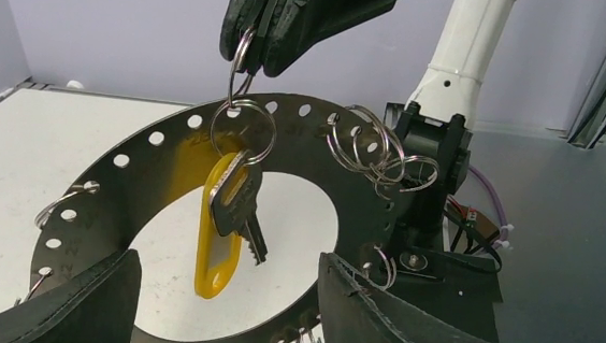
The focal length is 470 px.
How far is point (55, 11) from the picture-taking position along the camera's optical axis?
866mm

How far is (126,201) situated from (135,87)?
0.859 m

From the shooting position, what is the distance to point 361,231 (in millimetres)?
173

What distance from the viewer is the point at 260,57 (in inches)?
5.03

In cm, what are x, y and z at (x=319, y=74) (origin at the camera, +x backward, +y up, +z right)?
(-84.6, 16.9, 2.6)

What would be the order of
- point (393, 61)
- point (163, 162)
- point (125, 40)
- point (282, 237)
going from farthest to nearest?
point (125, 40) → point (393, 61) → point (282, 237) → point (163, 162)

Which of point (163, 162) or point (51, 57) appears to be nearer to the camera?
point (163, 162)

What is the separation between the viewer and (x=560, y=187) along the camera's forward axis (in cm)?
68.9

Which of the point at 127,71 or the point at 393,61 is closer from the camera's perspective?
the point at 393,61

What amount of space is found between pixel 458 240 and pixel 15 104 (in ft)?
2.606

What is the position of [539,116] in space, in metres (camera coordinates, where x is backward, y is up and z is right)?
(-0.817, 0.087, 0.382)

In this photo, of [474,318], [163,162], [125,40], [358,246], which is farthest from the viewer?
[125,40]

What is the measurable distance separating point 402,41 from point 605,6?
27.0 cm

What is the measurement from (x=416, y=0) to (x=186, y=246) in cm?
50.9

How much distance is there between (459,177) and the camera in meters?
0.521

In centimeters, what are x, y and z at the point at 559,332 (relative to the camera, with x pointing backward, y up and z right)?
(-48.2, -16.1, 25.2)

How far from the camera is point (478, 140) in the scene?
787mm

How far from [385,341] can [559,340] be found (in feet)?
1.575

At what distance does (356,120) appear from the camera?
0.146m

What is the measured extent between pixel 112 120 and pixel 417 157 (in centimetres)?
54.3

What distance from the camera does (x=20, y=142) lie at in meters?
0.721

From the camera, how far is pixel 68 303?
0.089 metres
